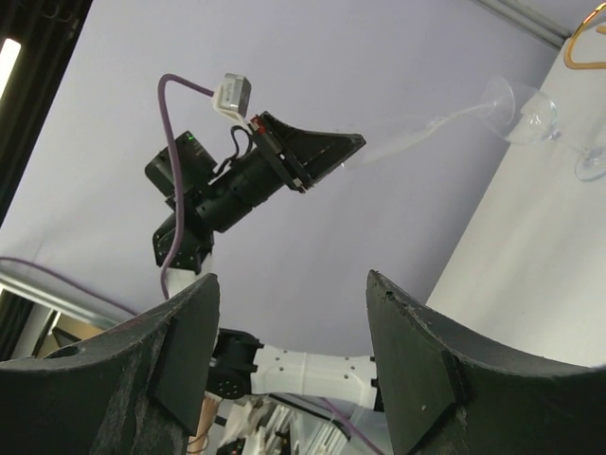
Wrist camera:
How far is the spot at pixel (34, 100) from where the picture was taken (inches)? 89.8 inches.
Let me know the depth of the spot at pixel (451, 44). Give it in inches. 31.9 inches.
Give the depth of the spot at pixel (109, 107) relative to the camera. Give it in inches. 31.1 inches.
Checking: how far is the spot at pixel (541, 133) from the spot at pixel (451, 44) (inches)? 15.1 inches.
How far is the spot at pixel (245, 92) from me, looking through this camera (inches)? 17.0 inches.
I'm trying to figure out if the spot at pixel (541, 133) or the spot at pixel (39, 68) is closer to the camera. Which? The spot at pixel (541, 133).
